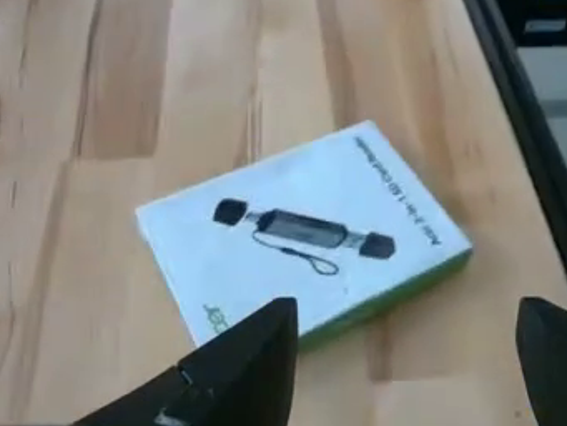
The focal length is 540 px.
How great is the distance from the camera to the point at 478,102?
11.54 inches

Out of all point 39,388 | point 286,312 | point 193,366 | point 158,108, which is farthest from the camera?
point 158,108

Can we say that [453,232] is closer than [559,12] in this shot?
Yes

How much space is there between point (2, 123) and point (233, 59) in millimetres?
122

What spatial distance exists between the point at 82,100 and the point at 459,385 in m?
0.237

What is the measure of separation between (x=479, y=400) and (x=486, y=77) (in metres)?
0.191

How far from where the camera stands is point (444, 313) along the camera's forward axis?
0.726 feet

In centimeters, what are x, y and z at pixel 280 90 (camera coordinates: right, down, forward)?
(-0.1, -6.7, 30.4)

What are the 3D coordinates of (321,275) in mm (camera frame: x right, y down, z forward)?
(16, 25, 219)

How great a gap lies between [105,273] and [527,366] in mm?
191

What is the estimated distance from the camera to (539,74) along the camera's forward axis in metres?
1.533

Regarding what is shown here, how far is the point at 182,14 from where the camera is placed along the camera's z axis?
0.345 metres

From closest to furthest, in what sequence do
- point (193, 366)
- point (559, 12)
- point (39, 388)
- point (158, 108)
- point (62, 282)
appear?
1. point (193, 366)
2. point (39, 388)
3. point (62, 282)
4. point (158, 108)
5. point (559, 12)

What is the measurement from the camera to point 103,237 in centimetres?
25.3

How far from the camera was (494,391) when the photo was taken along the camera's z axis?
20.1 centimetres

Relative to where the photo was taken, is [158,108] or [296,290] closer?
[296,290]

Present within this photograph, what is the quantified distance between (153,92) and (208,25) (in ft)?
0.206

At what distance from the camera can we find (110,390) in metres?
0.213

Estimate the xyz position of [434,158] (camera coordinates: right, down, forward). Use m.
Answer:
(0.078, -0.028, 0.271)

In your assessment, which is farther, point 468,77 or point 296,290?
point 468,77

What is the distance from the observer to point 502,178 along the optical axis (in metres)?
0.261

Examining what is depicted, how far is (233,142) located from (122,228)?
0.069 meters

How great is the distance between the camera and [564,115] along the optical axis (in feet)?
4.686
